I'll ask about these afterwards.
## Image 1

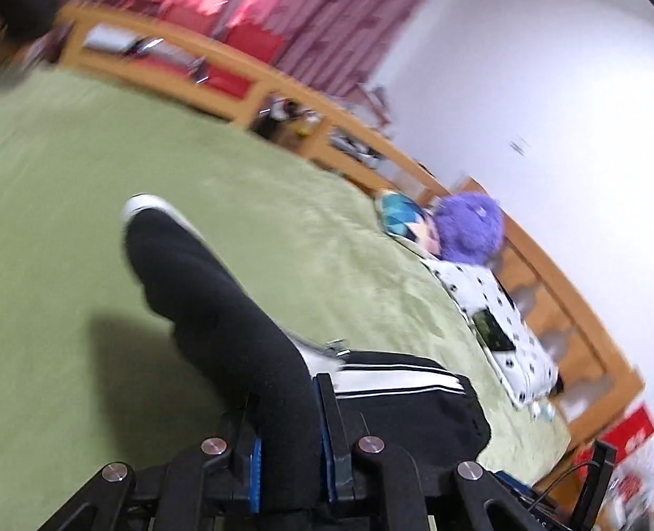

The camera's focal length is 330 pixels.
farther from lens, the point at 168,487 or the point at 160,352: the point at 160,352
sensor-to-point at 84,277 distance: 288 millimetres
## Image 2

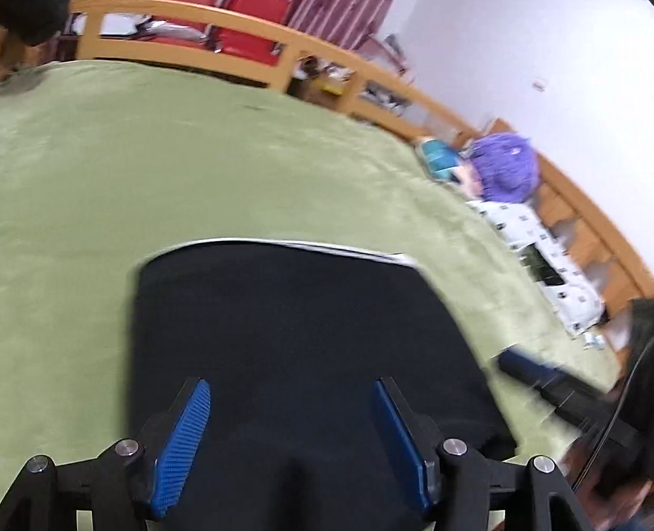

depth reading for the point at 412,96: 1162 millimetres
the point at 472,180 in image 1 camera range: 1513 millimetres
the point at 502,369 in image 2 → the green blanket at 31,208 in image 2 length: 500 millimetres
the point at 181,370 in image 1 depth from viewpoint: 290 millimetres
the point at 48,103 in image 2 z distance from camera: 439 millimetres
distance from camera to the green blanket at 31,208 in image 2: 259 millimetres
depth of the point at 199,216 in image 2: 381 millimetres
